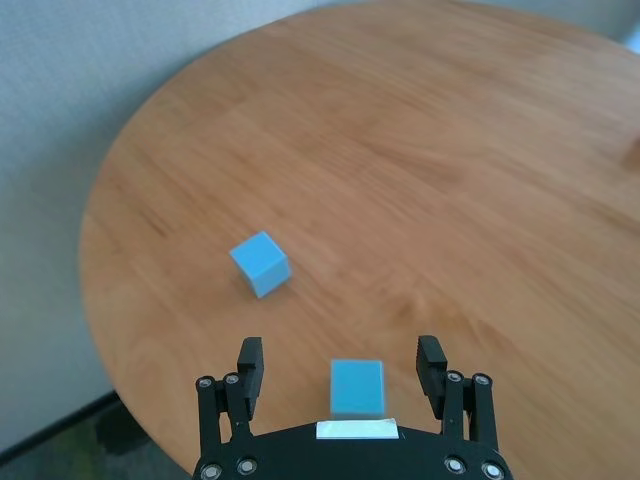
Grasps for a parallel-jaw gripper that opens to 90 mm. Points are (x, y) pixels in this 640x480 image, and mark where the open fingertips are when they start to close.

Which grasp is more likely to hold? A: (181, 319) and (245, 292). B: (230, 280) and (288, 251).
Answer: B

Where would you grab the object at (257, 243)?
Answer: [[234, 290], [291, 251]]

